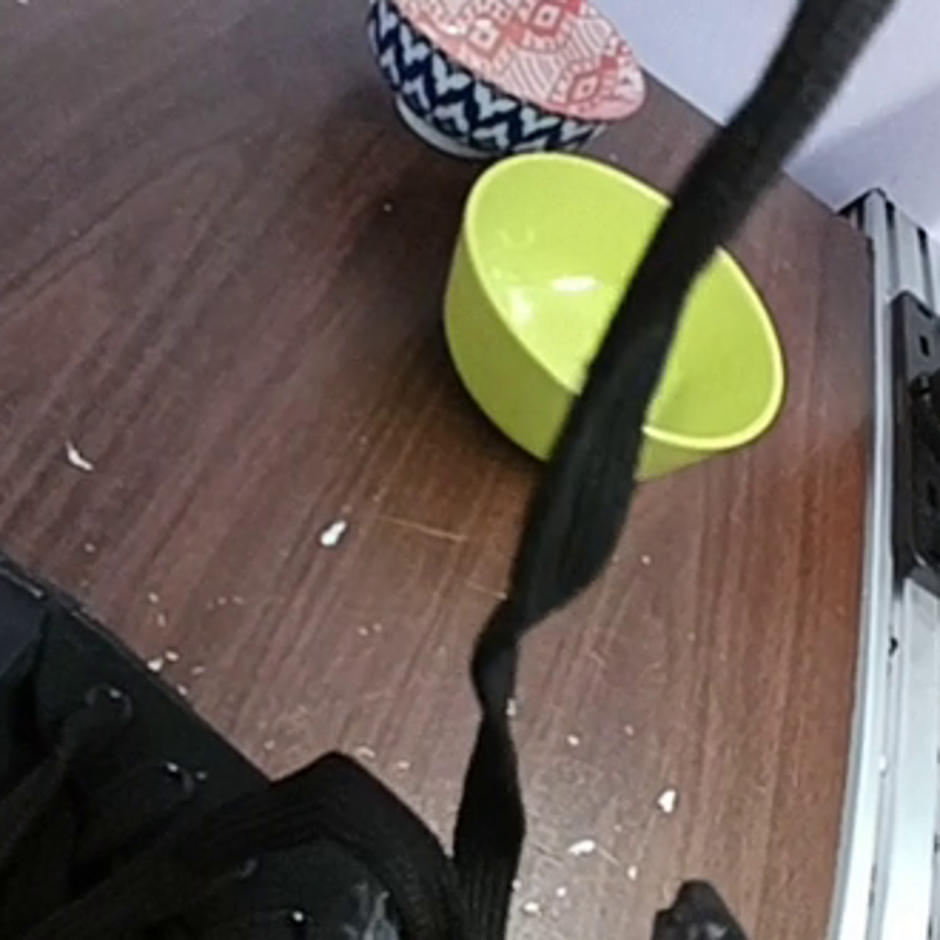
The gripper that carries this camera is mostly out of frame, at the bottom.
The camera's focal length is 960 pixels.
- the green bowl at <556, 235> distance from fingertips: 10 inches
